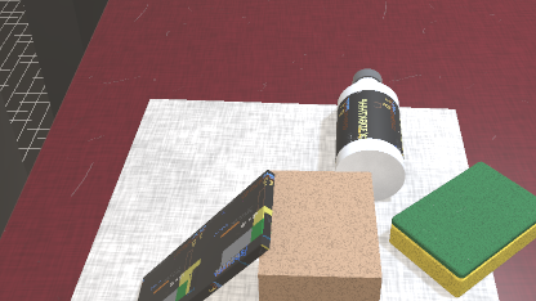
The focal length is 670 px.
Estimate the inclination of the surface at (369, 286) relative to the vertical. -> 0°
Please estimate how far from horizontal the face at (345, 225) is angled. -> 0°
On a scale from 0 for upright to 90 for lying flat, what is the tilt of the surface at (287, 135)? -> 90°
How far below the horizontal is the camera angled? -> 41°
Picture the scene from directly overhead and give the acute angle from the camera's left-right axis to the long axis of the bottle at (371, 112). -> 84°
